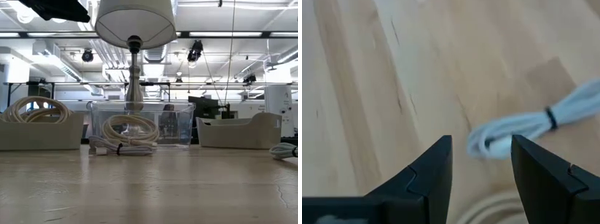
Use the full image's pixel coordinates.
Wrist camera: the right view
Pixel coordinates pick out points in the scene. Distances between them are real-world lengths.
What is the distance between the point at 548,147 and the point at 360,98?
7.10 inches

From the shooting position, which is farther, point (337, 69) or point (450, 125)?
point (337, 69)

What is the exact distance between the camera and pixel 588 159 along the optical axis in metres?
0.164

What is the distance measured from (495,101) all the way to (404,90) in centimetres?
8.6

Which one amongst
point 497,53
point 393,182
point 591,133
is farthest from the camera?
point 497,53

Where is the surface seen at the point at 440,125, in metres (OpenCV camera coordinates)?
(-0.009, 0.011, 0.208)

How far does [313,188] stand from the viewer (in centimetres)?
23.5

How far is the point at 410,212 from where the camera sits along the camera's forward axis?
0.046m

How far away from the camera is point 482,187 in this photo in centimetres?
18.6

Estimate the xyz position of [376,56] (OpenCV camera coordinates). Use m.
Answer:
(-0.075, -0.056, 0.244)

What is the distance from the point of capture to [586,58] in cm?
17.7

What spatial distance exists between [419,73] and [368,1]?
0.115m

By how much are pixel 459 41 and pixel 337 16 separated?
0.517 ft

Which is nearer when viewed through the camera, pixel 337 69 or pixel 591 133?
pixel 591 133

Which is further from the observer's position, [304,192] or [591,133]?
[304,192]

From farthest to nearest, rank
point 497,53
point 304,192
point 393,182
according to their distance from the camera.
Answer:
point 304,192
point 497,53
point 393,182

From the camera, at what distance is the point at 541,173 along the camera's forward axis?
7.9 centimetres

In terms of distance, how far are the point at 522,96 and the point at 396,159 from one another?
0.122 metres

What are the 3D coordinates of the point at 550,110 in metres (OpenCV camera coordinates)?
(0.071, -0.001, 0.165)

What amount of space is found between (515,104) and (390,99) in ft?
0.381

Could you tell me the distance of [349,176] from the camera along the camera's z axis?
0.753 ft

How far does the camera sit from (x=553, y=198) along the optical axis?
2.83 inches

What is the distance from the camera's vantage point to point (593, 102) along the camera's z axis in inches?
6.09
